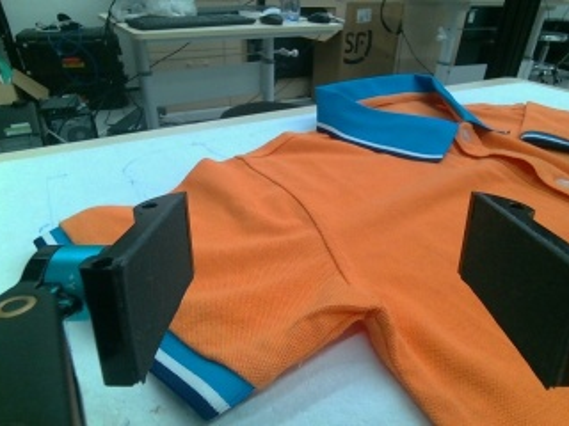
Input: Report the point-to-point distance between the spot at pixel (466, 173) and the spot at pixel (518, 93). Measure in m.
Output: roughly 0.3 metres
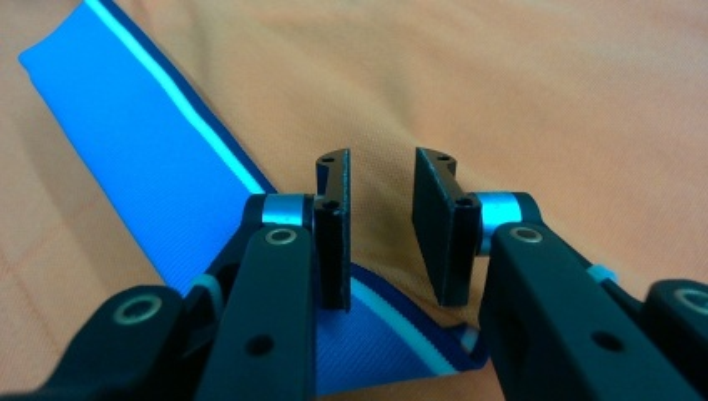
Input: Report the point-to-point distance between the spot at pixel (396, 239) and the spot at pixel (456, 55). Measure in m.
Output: roughly 0.1 metres
